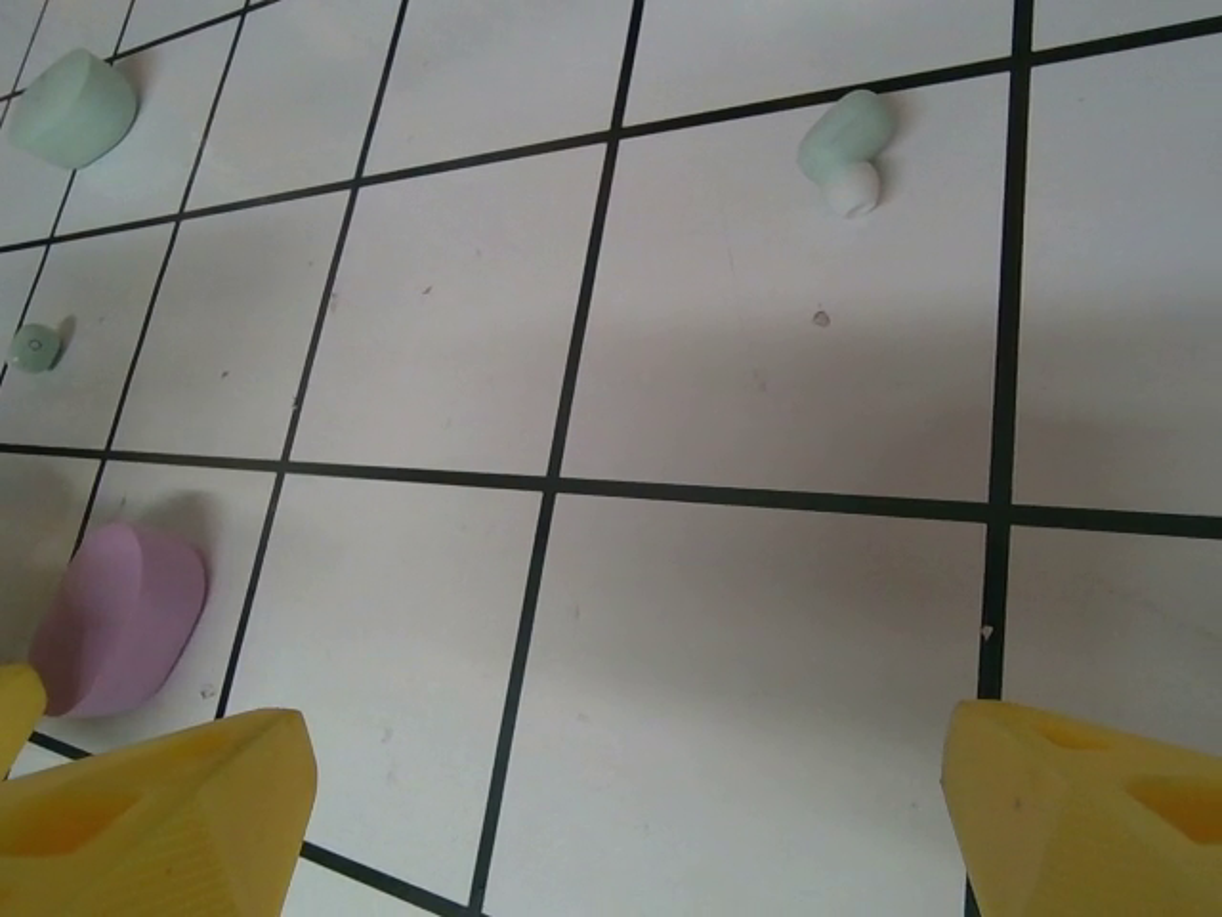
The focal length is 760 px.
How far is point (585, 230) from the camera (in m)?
0.204
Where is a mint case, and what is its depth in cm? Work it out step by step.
Pixel: (77, 100)
Endpoints: (33, 154), (119, 68)
Size in pixels = sqrt((119 - 33)**2 + (154 - 68)**2) = 122 px
True size ~ 5.6 cm
Depth = focal length * true size / size in pixels = 760 * 5.6 / 122 = 34.9 cm
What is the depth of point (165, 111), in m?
0.332
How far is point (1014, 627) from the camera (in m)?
0.135
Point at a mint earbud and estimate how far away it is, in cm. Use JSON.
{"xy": [848, 153], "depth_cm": 16.4}
